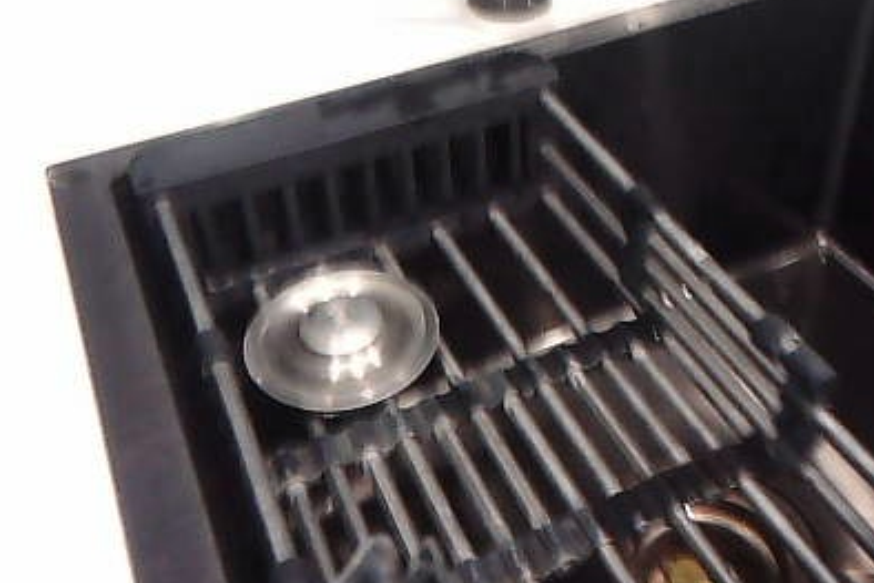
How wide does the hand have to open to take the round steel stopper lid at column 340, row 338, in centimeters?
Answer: 8.5cm
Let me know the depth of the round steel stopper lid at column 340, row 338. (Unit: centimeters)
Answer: 43.9cm
